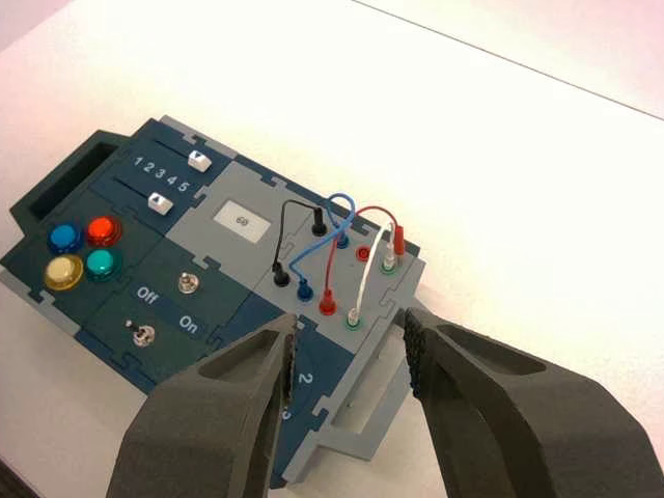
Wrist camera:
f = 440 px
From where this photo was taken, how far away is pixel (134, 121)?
569 millimetres
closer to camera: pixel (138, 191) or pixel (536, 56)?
pixel (138, 191)
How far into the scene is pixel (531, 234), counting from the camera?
478 millimetres
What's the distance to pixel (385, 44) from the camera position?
621 millimetres
